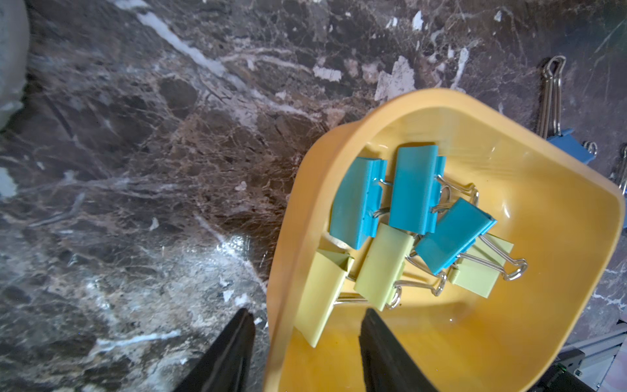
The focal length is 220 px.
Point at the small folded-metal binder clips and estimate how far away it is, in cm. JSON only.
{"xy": [411, 190], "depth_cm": 13.5}
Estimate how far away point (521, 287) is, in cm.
18.8
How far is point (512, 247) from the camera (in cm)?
19.3
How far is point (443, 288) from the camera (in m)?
0.202
